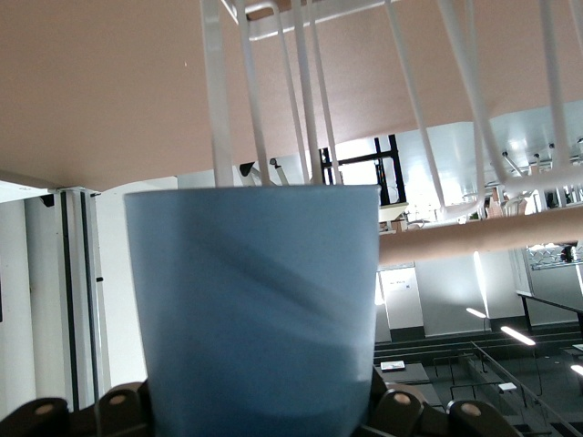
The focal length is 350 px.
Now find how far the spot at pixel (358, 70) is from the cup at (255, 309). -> 28.5 cm
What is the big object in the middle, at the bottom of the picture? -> It looks like a blue cup.
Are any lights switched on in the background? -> Yes, there are bright strip lights glowing on the right side.
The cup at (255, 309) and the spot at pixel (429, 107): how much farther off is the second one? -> 33.7 cm
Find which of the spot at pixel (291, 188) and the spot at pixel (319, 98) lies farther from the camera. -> the spot at pixel (319, 98)
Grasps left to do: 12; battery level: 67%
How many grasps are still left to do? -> 12 grasps
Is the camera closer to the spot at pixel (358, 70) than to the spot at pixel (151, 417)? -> no
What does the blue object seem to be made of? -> Probably plastic.
